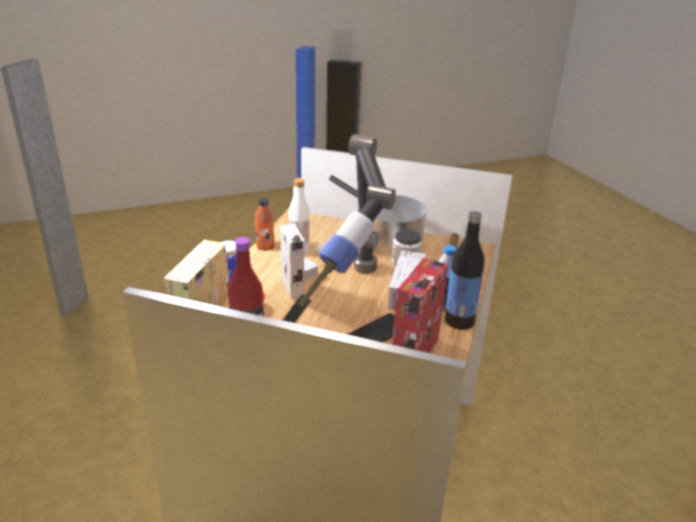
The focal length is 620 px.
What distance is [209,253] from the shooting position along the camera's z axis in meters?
1.516

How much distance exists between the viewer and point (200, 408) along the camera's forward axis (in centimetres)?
139.9

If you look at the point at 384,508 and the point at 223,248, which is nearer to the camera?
the point at 384,508

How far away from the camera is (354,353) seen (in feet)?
3.880

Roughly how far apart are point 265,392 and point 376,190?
526mm

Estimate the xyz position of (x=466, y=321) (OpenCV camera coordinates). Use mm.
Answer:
(292, 149, 1532)

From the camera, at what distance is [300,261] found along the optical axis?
62.63 inches

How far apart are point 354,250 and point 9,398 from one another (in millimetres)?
1789

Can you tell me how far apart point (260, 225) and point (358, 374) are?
75.2 centimetres

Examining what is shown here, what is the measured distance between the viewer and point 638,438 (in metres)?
2.363

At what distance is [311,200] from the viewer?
226.3 centimetres

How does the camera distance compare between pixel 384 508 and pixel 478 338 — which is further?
pixel 478 338

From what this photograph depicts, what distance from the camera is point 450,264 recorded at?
155.1 centimetres

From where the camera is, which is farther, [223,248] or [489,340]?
[489,340]

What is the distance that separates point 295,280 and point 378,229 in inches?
13.44

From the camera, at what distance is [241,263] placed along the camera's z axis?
129.1cm

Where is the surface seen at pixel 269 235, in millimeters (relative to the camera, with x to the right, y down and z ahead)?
(-236, -75, 1842)
